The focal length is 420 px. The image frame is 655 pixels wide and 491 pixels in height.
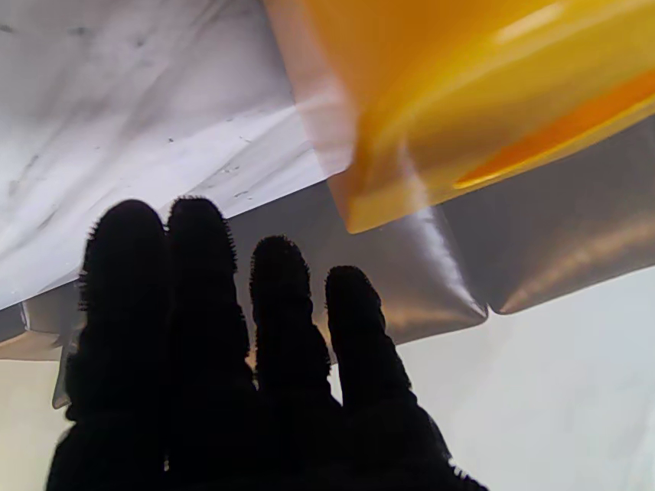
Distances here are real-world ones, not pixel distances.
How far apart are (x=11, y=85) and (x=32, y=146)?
4.3cm

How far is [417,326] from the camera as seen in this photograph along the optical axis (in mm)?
397

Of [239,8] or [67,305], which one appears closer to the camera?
[239,8]

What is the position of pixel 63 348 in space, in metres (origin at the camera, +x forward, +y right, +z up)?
(0.434, -0.286, -0.111)

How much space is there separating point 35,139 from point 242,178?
162 mm

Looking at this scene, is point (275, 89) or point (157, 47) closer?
point (157, 47)

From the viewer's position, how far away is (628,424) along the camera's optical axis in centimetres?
37.0

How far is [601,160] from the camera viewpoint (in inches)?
15.53

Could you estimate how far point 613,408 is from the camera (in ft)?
1.222

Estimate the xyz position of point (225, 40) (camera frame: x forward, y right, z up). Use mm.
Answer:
(145, -36, 73)

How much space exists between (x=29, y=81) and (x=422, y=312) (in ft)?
1.140

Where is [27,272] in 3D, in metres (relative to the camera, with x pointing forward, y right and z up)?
(0.340, -0.256, -0.023)

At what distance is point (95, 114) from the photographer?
0.157 metres

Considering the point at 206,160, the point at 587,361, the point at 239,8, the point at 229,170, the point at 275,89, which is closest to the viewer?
the point at 239,8

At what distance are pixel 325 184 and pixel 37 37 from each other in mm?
327

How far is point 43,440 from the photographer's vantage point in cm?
42.2

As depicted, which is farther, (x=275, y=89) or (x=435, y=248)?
(x=435, y=248)

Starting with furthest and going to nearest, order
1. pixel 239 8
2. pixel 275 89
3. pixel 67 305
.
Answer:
1. pixel 67 305
2. pixel 275 89
3. pixel 239 8

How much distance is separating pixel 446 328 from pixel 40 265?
35.7 centimetres

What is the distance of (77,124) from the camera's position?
6.28 inches

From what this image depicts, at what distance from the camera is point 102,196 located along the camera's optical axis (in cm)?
24.3

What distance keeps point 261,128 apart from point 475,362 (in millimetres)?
288

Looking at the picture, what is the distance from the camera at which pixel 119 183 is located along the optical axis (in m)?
0.231
